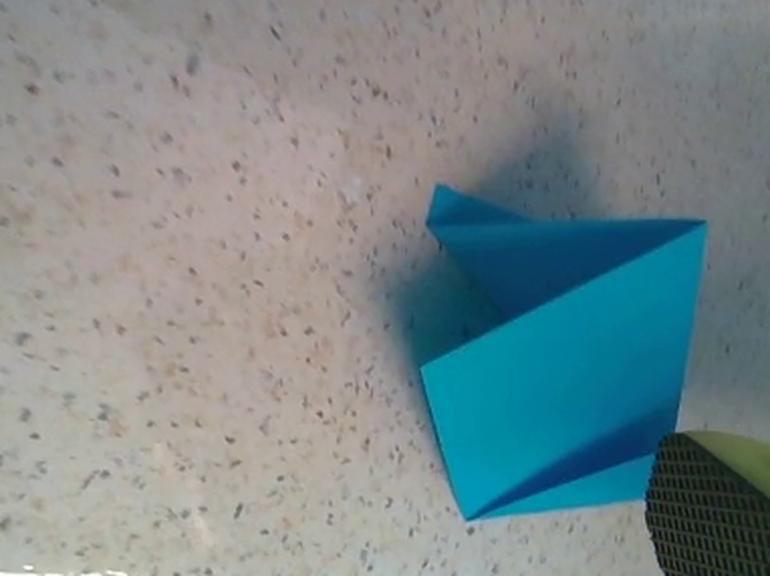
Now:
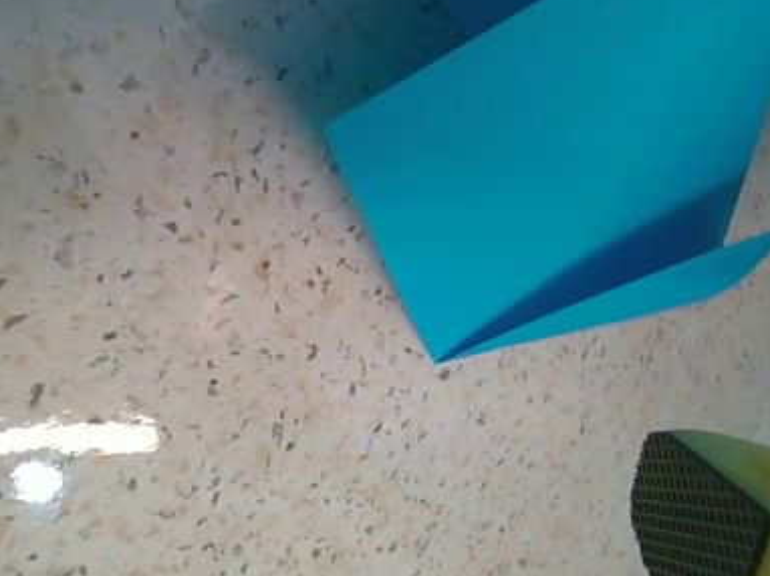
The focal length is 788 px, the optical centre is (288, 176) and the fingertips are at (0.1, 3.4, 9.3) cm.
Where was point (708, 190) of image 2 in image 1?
[651, 412]
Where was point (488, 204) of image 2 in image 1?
[505, 413]
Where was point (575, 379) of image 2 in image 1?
[563, 548]
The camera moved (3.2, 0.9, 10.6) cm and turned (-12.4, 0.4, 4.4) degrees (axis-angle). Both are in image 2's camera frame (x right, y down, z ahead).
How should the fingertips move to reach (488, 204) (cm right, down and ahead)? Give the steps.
In image 1: (505, 413)
Lens distortion: small, but the point shifts too little to triangulate reliably
Depth ≈ 15.5 cm
Right of the camera = (x - centre x) · depth / focal length = (488 - 288) · 15.5 / 788 = 3.9 cm
Down from the camera = (y - centre y) · depth / focal length = (204 - 176) · 15.5 / 788 = 0.6 cm
From the fingertips = (right, down, depth) - fingertips = (3.9, 0.6, 15.5) - (0.1, 3.4, 9.3) = (3.8, -2.8, 6.2) cm
Between the fingers? no
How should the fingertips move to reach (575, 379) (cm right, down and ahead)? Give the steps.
In image 1: (563, 548)
Lens distortion: small
Without the rotation = (563, 548) rotated by (12.4, -0.4, -4.4) degrees = (557, 336)
Shift in y = 336 - 379 = -43 px
Pixels from centre = 336 - 176 = 160 px
Depth = (focal length · move down - pixels from centre · move ahead) / shift = (788 · 0.9 - 160 · 10.6) / (-43) = (709.2 - 1696) / (-43) = -986.8 / (-43) = 22.9 cm
Right of the camera = (x - centre x) · depth / focal length = (575 - 288) · 22.9 / 788 = 8.3 cm
Down from the camera = (y - centre y) · depth / focal length = (379 - 176) · 22.9 / 788 = 5.9 cm
From the fingertips = (right, down, depth) - fingertips = (8.3, 5.9, 22.9) - (0.1, 3.4, 9.3) = (8.2, 2.5, 13.6) cm
Between the fingers? no
